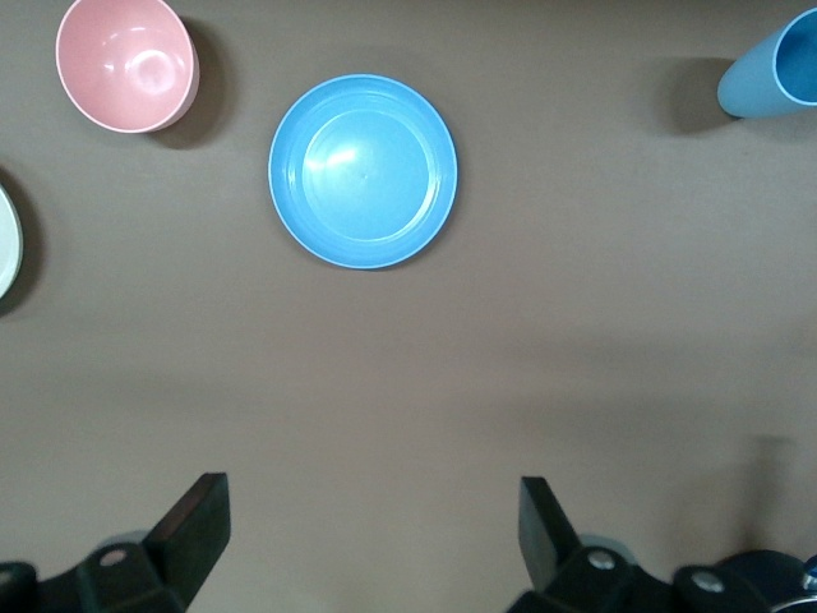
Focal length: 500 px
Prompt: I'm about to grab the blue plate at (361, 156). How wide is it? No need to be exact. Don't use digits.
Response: Twenty centimetres

